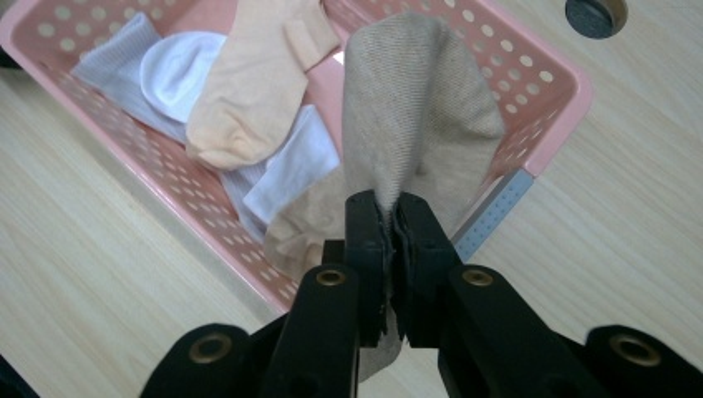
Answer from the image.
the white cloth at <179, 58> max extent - 0.068 meters
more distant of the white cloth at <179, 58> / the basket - The white cloth
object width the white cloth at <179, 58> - 0.047 meters
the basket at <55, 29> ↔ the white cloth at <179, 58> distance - 0.076 meters
